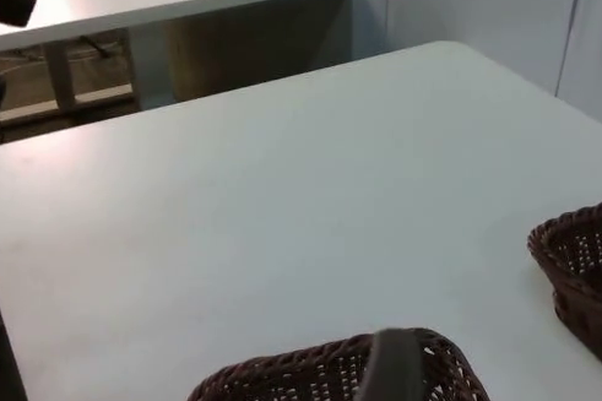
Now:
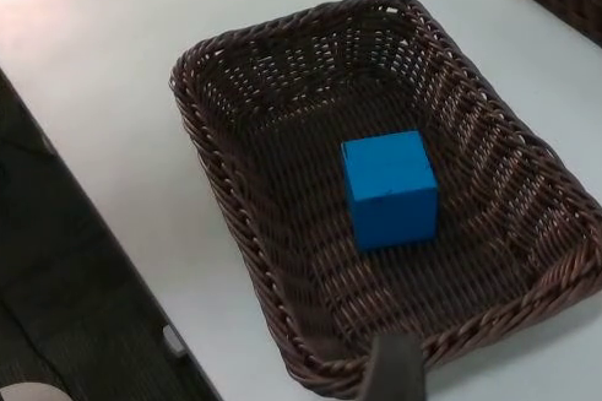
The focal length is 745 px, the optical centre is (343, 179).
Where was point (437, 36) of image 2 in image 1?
[476, 397]
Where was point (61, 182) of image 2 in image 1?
hidden
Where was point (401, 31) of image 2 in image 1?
[437, 377]
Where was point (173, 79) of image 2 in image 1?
out of view
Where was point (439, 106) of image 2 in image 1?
out of view
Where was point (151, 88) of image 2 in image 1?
[161, 395]
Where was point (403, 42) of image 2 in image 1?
[438, 388]
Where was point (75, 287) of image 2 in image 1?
out of view
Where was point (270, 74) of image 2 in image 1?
out of view
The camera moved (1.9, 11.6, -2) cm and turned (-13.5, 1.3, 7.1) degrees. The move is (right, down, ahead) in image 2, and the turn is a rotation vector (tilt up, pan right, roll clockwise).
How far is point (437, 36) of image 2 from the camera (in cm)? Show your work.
Match in image 1: (476, 397)
Lens distortion: small
Without the rotation = (476, 397) rotated by (13.5, -1.3, -7.1) degrees = (468, 199)
Shift in y = 199 - 36 = 163 px
Pixels from centre = 199 - 179 = 20 px
Depth = (focal length * move down - pixels from centre * move ahead) / shift = (745 * 11.6 - 20 * (-2)) / 163 = (8642 - (-40)) / 163 = 8682 / 163 = 53.3 cm
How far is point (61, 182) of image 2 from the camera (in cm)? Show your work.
Match in image 1: hidden, so can't triangulate
Estimated depth ≈ 160.5 cm
